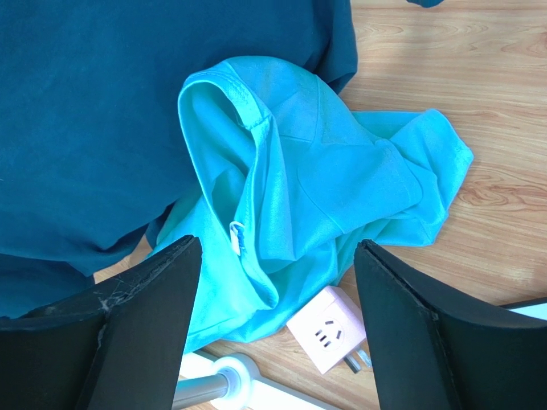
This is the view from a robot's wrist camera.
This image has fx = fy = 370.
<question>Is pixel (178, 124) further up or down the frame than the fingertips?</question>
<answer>Pixel (178, 124) is further up in the frame.</answer>
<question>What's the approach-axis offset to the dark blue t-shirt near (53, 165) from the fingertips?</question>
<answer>Close to 10.5 centimeters.</answer>
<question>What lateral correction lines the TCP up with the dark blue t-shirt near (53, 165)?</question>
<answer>15.8 centimeters left, more or less.</answer>
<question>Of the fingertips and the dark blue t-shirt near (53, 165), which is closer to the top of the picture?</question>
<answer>The dark blue t-shirt near (53, 165) is closer to the top edge than the fingertips.</answer>
